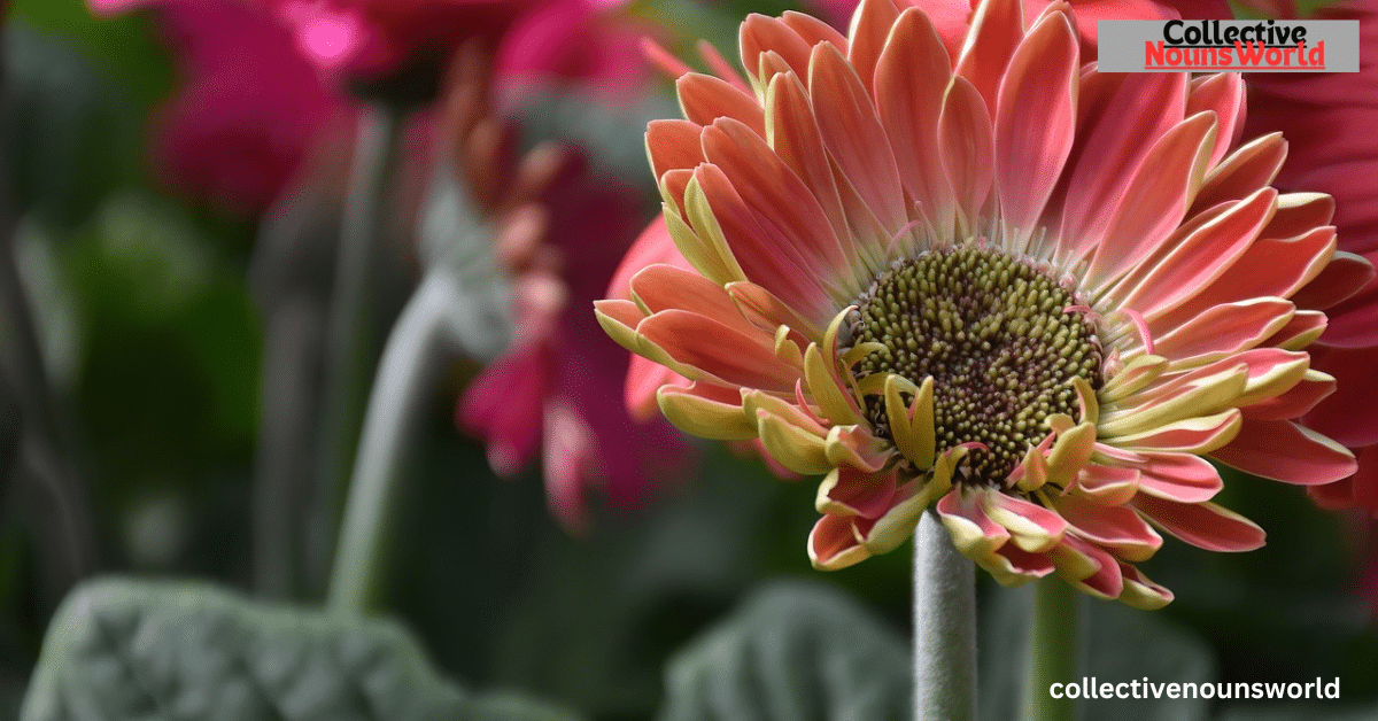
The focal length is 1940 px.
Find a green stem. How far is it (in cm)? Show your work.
Position in the image: (354, 311)
Opposite edges: (322, 556), (379, 105)
Size in pixels = sqrt((379 - 322)^2 + (556 - 105)^2) = 455 px
Real size: about 7.6 cm
Depth = focal length * real size / size in pixels = 1940 * 7.6 / 455 = 32.4 cm
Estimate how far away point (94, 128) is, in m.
0.426
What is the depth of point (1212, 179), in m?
0.215
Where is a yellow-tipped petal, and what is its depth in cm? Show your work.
Position in the image: (1179, 403)
Opposite edges: (1100, 431), (1298, 377)
Size in pixels = sqrt((1298 - 1100)^2 + (431 - 377)^2) = 205 px
Real size: about 2.2 cm
Depth = focal length * real size / size in pixels = 1940 * 2.2 / 205 = 20.8 cm
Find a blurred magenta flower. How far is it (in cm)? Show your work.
Position in the image: (557, 322)
Opposite edges: (482, 74), (586, 524)
Size in pixels = sqrt((586 - 482)^2 + (524 - 74)^2) = 462 px
Real size: about 7.8 cm
Depth = focal length * real size / size in pixels = 1940 * 7.8 / 462 = 32.8 cm
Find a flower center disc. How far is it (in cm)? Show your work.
Position in the image: (977, 349)
Opposite edges: (873, 286), (1080, 412)
Size in pixels = sqrt((1080 - 873)^2 + (412 - 286)^2) = 242 px
Real size: about 2.8 cm
Depth = focal length * real size / size in pixels = 1940 * 2.8 / 242 = 22.4 cm
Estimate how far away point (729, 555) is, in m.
0.400
